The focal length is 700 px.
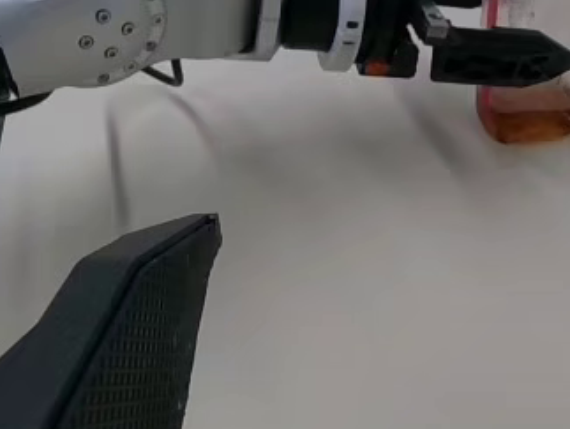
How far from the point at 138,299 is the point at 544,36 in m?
0.298

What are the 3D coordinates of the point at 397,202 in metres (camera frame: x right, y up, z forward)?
(0.058, 0.006, 0.353)

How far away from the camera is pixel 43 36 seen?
0.275 m

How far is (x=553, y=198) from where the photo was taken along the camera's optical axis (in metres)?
0.340

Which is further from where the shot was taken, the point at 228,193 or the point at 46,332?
the point at 228,193

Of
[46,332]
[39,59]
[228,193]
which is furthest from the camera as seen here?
[228,193]

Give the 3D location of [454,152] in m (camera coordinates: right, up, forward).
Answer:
(0.094, 0.034, 0.376)

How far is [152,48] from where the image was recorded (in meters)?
0.301

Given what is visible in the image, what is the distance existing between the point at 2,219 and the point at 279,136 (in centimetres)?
15.2

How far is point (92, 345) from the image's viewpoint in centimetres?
6.8

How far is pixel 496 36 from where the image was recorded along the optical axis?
312 mm

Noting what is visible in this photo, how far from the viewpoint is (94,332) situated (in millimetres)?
69

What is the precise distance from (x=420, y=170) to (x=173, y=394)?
0.979 feet

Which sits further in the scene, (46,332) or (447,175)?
(447,175)

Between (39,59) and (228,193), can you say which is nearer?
(39,59)

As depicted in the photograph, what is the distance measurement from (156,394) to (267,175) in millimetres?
303

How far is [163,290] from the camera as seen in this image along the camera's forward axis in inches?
3.30

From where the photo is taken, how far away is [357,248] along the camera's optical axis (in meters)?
0.334

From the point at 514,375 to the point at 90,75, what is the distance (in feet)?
0.694

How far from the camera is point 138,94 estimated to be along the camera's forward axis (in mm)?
455

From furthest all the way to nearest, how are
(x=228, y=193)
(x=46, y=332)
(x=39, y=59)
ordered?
(x=228, y=193) → (x=39, y=59) → (x=46, y=332)

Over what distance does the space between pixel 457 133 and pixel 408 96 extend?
0.154 feet

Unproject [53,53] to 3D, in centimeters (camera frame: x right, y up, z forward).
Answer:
(-8.9, 6.3, 28.1)
